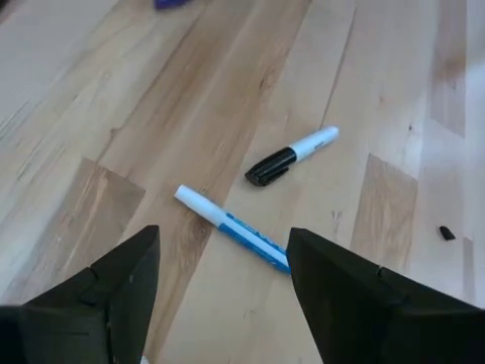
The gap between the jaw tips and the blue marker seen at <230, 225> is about 7 cm.
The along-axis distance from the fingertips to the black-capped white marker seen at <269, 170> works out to 10 cm.
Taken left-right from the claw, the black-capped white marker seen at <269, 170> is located 4 cm to the right.
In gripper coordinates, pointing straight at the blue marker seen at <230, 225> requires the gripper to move down.
